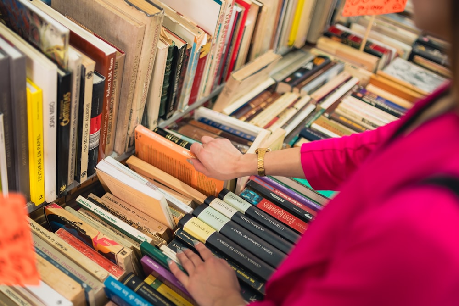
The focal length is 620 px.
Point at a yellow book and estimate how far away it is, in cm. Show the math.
Pixel: (36, 141)
Opposite edges: (28, 78), (37, 204)
Apparent size = sqrt((37 - 28)^2 + (204 - 78)^2) = 126 px
Actual size ≈ 19.5 cm
Depth = focal length * actual size / apparent size = 620 * 19.5 / 126 = 96.0 cm
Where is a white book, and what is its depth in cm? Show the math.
Pixel: (74, 108)
Opposite edges: (69, 185), (75, 50)
Apparent size = sqrt((75 - 69)^2 + (185 - 50)^2) = 135 px
Actual size ≈ 20.8 cm
Depth = focal length * actual size / apparent size = 620 * 20.8 / 135 = 95.5 cm
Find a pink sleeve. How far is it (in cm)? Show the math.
Pixel: (339, 156)
Opposite edges: (305, 175), (397, 121)
Apparent size = sqrt((397 - 305)^2 + (175 - 121)^2) = 107 px
Actual size ≈ 18.1 cm
Depth = focal length * actual size / apparent size = 620 * 18.1 / 107 = 104.9 cm
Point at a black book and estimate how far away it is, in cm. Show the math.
Pixel: (63, 130)
Opposite edges: (61, 196), (65, 70)
Apparent size = sqrt((65 - 61)^2 + (196 - 70)^2) = 126 px
Actual size ≈ 19.8 cm
Depth = focal length * actual size / apparent size = 620 * 19.8 / 126 = 97.4 cm
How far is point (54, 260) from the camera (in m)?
0.967
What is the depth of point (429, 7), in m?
0.685
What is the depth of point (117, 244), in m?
1.011
